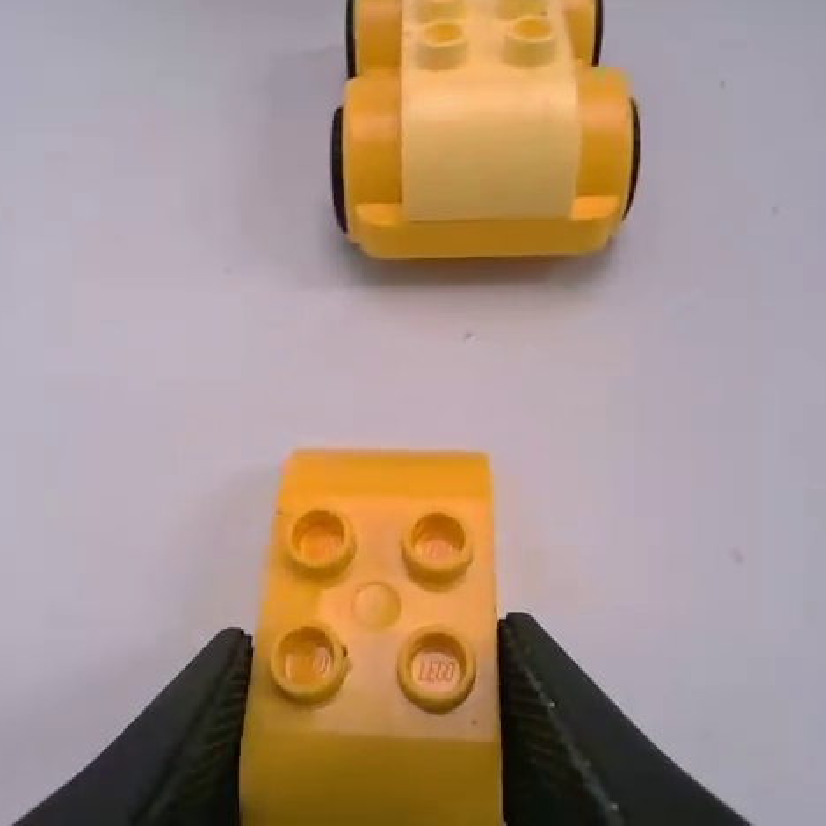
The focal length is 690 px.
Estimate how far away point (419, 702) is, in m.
0.080
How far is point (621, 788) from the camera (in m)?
0.054
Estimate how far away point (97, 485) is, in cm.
12.8
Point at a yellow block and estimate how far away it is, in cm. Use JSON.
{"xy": [371, 721], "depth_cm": 8.1}
